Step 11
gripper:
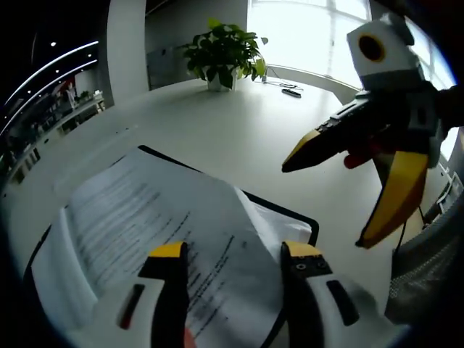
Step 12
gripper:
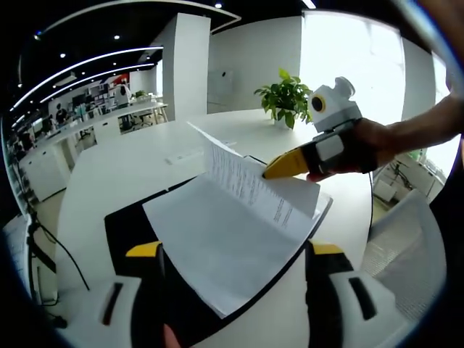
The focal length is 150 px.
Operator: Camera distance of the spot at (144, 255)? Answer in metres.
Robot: roughly 0.076 metres
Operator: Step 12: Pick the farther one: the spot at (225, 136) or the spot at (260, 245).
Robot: the spot at (225, 136)
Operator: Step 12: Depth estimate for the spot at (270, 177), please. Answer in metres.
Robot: roughly 0.165 metres
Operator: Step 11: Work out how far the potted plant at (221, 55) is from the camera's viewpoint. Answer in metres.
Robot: roughly 0.461 metres
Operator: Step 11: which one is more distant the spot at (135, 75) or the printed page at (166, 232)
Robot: the spot at (135, 75)
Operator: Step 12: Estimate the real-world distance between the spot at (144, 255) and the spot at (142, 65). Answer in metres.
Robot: roughly 8.001 metres
